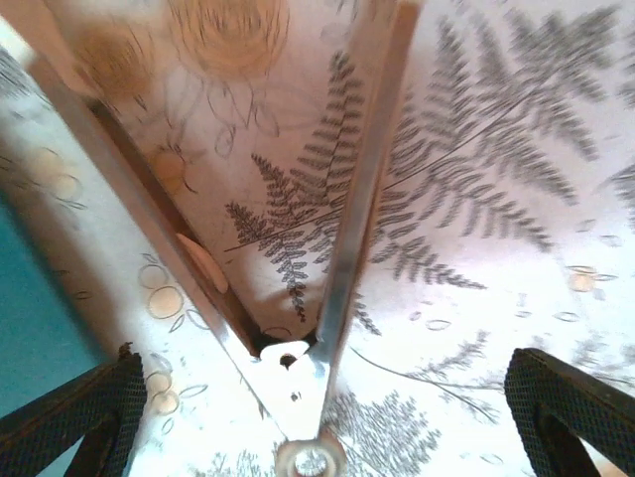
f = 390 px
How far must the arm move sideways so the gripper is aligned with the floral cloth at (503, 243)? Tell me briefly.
For the floral cloth: 6.6 cm to the right.
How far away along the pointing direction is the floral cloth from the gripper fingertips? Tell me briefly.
Roughly 5.6 cm.
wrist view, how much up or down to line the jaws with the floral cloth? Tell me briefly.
Looks like 0.7 cm up.
